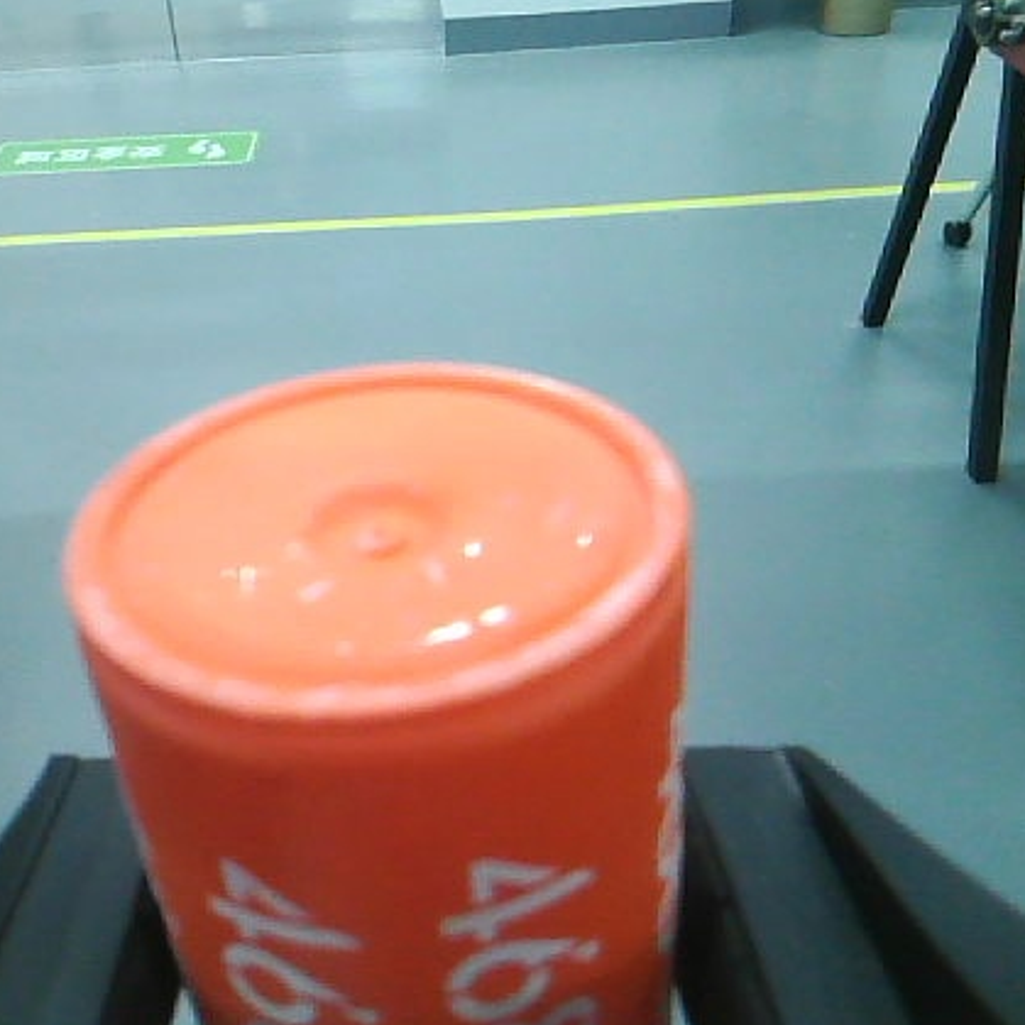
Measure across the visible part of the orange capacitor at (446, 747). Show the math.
Actual size ≈ 3.8 cm
Edge pixels: (116, 747), (676, 747)
Size in pixels = 676 - 116 = 560 px
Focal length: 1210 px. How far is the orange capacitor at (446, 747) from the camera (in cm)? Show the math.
Depth = focal length × actual size / size in pixels = 1210 × 3.8 / 560 = 8.2 cm
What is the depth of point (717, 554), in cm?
177.5
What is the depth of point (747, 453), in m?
1.991
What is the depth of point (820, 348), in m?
2.276
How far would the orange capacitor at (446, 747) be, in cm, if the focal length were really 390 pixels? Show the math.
Depth = focal length × actual size / size in pixels = 390 × 3.8 / 560 = 2.6 cm
